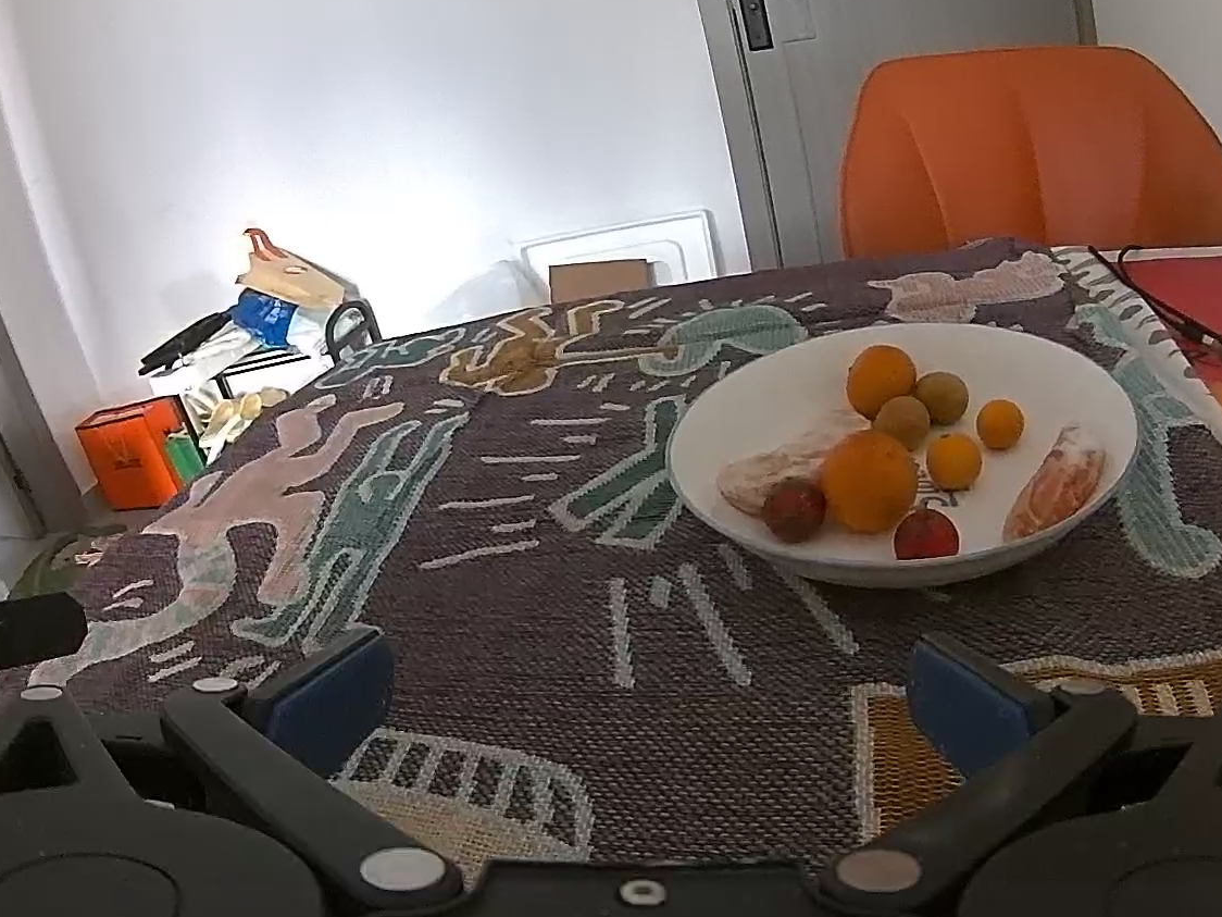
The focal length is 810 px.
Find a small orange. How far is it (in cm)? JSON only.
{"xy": [871, 472], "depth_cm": 31.2}
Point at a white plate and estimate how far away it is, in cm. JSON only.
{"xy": [781, 394], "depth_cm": 40.9}
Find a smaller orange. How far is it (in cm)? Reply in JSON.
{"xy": [998, 423], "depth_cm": 34.9}
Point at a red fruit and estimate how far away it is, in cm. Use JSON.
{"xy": [925, 536], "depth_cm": 29.0}
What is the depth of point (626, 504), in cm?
39.8
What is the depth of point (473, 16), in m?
1.696
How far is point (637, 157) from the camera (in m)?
1.808
